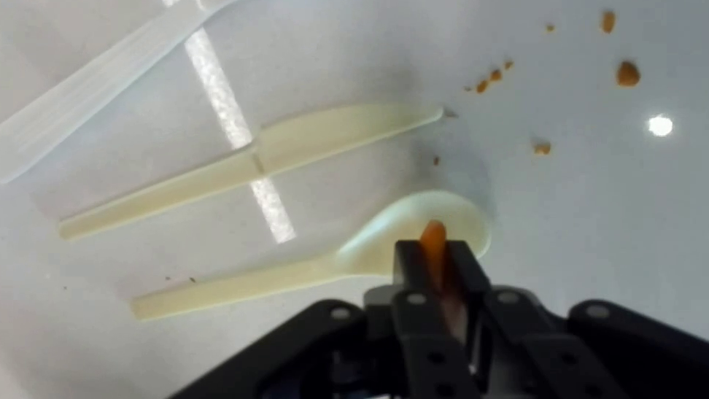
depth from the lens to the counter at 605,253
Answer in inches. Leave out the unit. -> 8
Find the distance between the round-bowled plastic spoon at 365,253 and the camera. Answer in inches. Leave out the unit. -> 8
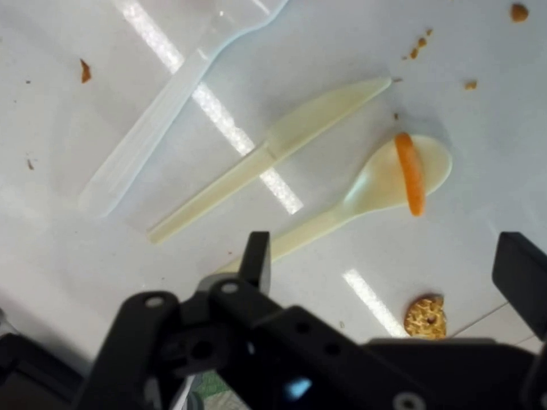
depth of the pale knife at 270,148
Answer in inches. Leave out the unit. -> 8
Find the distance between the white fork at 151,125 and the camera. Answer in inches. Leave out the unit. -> 8
